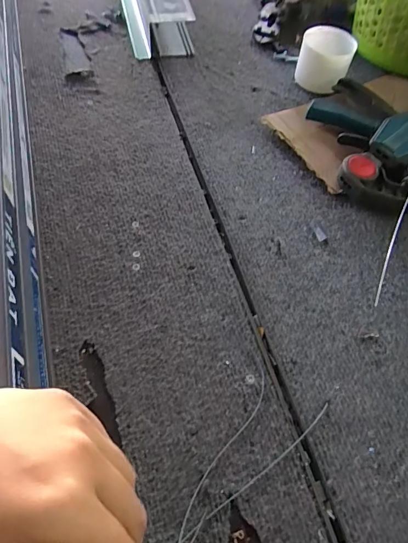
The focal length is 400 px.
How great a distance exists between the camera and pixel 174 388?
315 millimetres

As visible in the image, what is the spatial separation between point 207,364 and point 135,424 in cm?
7.1

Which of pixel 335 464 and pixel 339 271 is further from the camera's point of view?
pixel 339 271

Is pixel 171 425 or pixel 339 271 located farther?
pixel 339 271

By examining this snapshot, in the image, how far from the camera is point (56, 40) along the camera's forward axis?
1.866ft

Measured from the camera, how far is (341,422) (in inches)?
12.09

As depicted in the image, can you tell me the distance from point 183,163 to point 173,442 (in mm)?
286

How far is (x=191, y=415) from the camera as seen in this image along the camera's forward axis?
0.304 metres

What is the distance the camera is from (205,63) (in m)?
0.557

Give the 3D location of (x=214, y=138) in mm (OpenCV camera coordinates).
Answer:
(13, -157, 474)

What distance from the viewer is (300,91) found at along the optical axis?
53.9 centimetres

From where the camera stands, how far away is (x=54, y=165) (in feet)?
1.443

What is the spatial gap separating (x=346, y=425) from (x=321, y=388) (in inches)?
1.24

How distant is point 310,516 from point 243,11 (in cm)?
67.9

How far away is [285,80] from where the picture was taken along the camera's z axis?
544 millimetres

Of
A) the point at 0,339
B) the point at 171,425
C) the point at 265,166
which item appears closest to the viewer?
the point at 0,339

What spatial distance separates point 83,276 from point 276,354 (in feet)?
0.607

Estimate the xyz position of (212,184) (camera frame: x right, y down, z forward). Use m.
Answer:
(0.009, -0.093, 0.431)

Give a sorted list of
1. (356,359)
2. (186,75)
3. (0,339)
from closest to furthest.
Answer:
1. (0,339)
2. (356,359)
3. (186,75)

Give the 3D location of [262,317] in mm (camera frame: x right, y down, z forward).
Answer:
(51, 40, 352)

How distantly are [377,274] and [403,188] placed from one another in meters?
0.106

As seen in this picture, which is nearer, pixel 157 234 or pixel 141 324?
pixel 141 324

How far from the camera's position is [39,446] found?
0.164 meters
